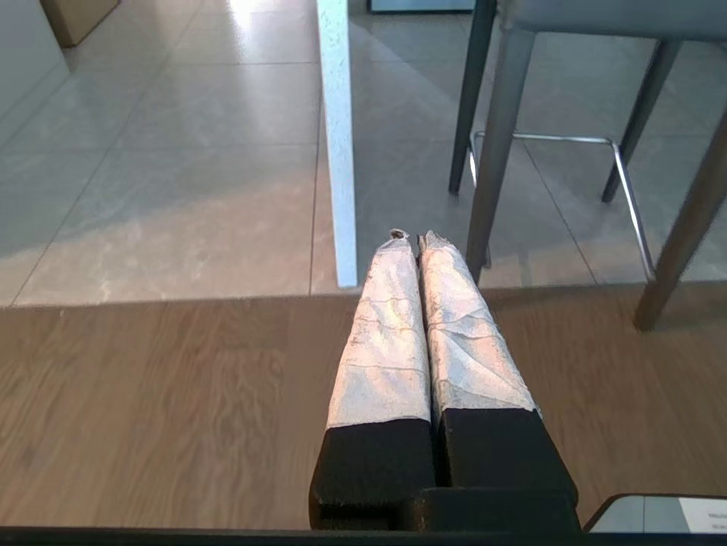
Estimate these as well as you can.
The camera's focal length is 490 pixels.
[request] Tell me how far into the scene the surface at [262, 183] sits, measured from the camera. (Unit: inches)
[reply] 52.0 inches.
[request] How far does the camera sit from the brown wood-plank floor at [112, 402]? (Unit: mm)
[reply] 867 millimetres.
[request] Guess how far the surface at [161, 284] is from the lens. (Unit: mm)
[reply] 1063 millimetres.
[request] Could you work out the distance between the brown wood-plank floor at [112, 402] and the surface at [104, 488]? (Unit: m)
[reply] 0.156 metres.
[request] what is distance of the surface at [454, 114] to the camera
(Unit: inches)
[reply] 62.5 inches.
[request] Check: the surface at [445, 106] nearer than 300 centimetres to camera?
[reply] Yep.
